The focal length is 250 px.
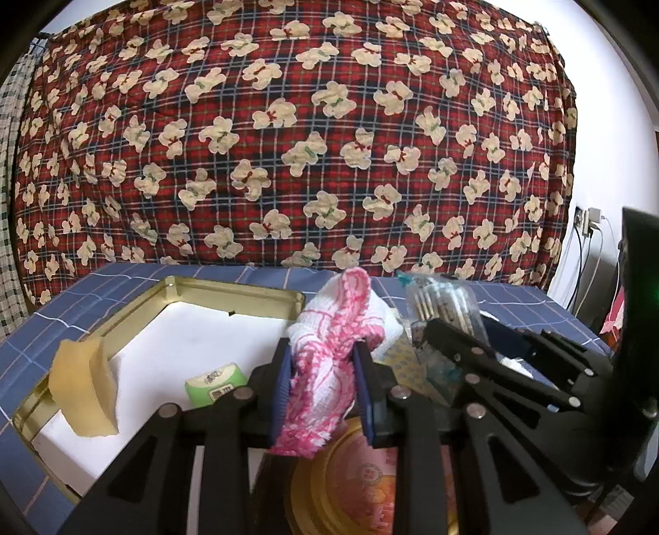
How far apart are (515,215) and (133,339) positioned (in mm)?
775

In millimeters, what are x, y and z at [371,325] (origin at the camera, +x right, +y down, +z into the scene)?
(23, 20, 114)

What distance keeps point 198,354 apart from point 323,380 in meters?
0.19

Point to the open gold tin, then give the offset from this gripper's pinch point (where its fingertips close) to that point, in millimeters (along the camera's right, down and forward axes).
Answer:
[231, 288], offset (-114, -26, 171)

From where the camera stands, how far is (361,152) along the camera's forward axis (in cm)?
40.1

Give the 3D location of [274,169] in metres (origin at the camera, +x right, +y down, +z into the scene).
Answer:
(-0.083, -0.193, 0.397)

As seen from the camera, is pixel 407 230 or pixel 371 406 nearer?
pixel 371 406

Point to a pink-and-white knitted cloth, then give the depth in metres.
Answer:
[330, 350], 0.106 metres

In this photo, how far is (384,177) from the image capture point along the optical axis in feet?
1.40

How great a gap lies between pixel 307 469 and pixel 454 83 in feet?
2.04

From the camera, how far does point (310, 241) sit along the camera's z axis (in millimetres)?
471

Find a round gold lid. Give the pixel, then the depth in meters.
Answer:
(354, 486), 0.093 meters

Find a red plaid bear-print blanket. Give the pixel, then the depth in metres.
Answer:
(288, 124), 0.363 metres

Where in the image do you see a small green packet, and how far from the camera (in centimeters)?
(212, 383), 17.0 centimeters

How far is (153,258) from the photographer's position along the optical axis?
471 millimetres

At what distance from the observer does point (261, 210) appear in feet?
1.41

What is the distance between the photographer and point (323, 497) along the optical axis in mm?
88

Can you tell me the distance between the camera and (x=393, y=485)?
9.2cm

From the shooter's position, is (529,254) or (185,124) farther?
(529,254)

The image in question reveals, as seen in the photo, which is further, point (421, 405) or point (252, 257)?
point (252, 257)

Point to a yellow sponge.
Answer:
(85, 395)

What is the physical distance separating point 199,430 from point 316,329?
68mm

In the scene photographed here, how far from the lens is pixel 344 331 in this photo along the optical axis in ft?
0.36
